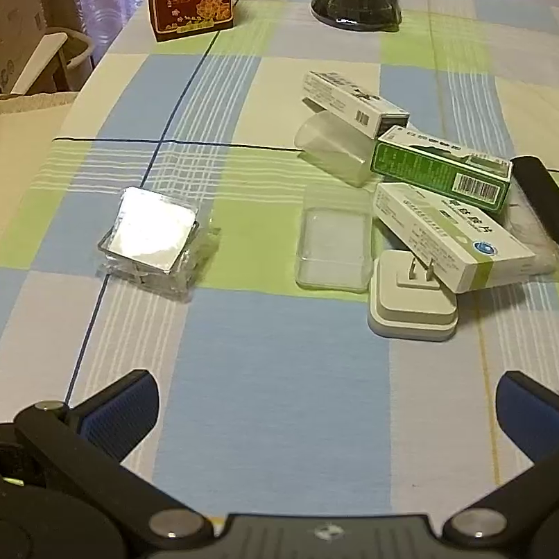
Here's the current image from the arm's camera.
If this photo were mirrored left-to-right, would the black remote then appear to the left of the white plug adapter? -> yes
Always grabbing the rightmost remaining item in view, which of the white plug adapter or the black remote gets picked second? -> the white plug adapter
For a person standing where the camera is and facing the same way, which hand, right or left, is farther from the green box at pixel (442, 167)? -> left
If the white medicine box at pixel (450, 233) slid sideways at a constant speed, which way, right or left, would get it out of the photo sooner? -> right
